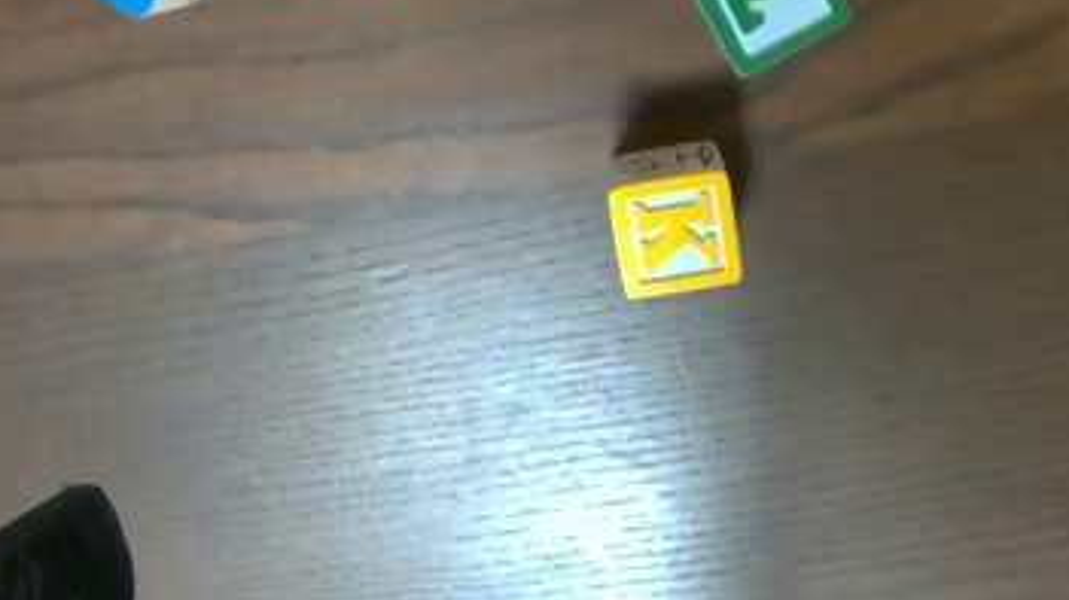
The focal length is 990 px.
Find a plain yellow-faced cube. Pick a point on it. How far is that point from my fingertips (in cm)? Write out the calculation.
Where the fingertips would meet: pixel (590, 541), depth ≈ 9.5 cm
Plain yellow-faced cube: pixel (674, 217), depth ≈ 24.7 cm
Ahead = object depth − fingertip depth = 24.7 − 9.5 = 15.2 cm
Right of the fingertips ≈ 2.1 cm
Down from the fingertips ≈ -2.5 cm
Distance = √(ahead² + right² + down²) = √(15.2² + 2.1² + (-2.5)²) = 15.5 cm
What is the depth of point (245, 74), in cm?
27.2
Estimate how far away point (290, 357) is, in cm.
29.5
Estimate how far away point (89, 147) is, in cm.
27.9
